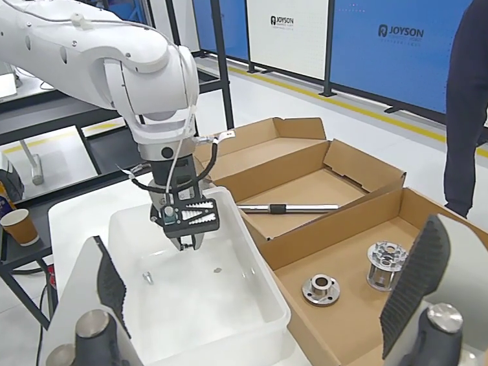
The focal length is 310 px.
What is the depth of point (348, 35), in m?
2.50
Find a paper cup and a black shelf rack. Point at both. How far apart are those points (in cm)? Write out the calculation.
Paper cup: at (16, 222), depth ≈ 87.1 cm
Black shelf rack: at (37, 113), depth ≈ 81.1 cm
Gap in the image plane ≈ 31.5 cm
Depth gap = 87.1 - 81.1 = 6.0 cm
Distance = √(gap in the image plane² + depth gap²) = √(31.5² + 6.0²) = 32.1 cm
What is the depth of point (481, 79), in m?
0.97
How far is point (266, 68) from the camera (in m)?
3.55
